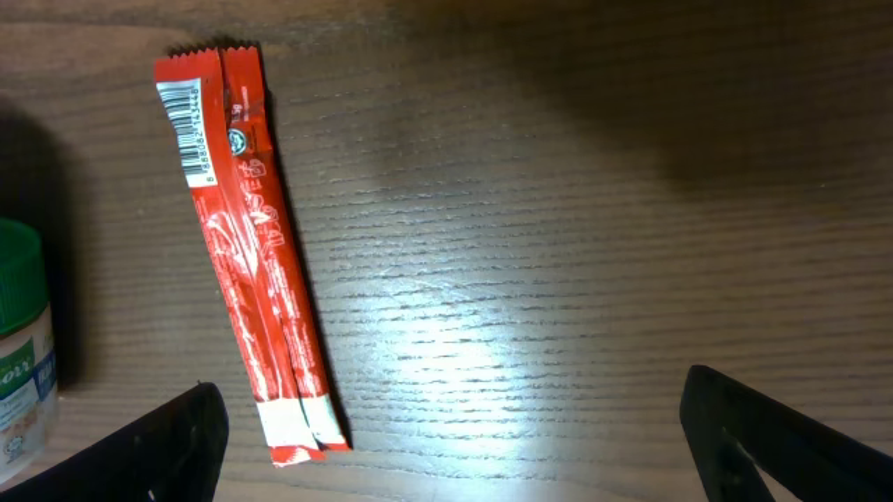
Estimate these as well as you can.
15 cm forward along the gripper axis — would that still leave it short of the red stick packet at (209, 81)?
no
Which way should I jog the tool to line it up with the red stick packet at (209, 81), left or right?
left
